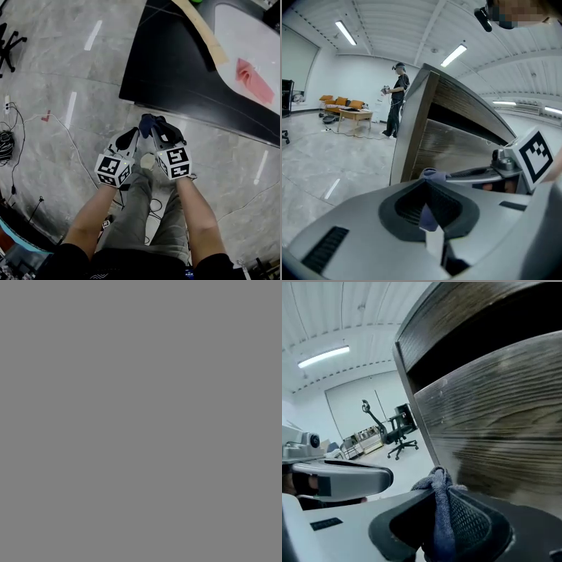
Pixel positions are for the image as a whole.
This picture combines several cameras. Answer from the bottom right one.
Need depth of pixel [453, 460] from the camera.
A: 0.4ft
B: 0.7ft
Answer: A
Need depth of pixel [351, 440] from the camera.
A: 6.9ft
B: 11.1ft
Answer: B
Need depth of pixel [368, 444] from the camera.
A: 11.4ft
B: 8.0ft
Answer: A
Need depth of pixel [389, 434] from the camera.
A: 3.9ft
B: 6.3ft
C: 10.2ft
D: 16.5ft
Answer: B
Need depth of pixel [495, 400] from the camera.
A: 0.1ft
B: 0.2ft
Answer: B
